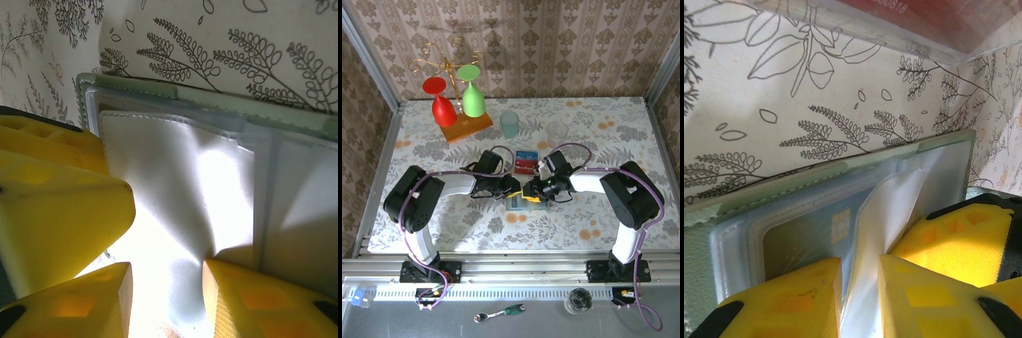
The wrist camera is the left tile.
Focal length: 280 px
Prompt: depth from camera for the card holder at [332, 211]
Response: 0.060 m

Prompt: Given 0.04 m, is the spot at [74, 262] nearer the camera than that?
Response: no

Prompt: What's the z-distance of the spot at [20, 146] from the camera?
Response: 0.097 m

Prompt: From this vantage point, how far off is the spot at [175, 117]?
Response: 0.082 m

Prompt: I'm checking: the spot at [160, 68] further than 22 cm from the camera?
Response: no

